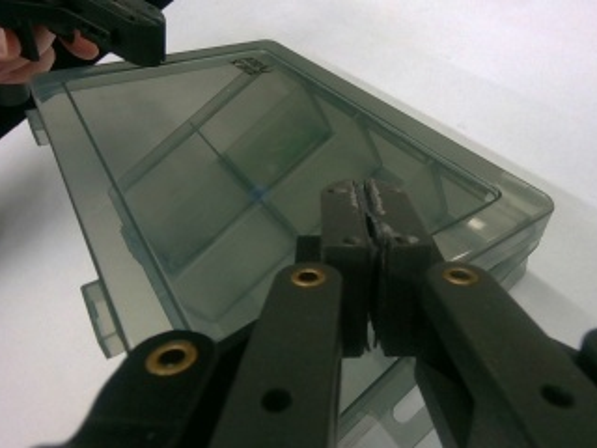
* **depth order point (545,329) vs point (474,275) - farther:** point (545,329)
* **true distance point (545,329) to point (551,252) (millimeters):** 34
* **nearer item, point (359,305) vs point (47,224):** point (359,305)
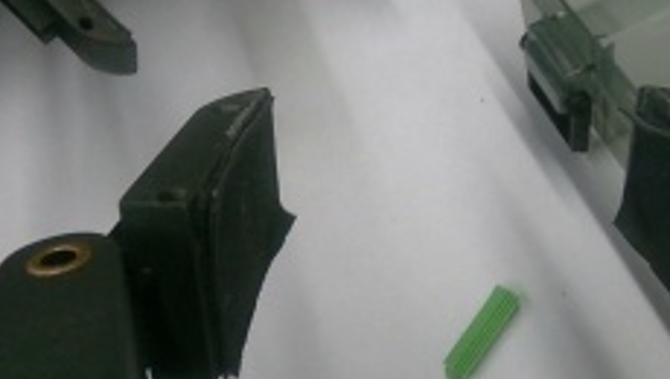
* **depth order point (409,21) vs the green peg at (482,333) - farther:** point (409,21)
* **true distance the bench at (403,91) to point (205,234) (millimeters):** 136
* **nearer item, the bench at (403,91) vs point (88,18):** point (88,18)
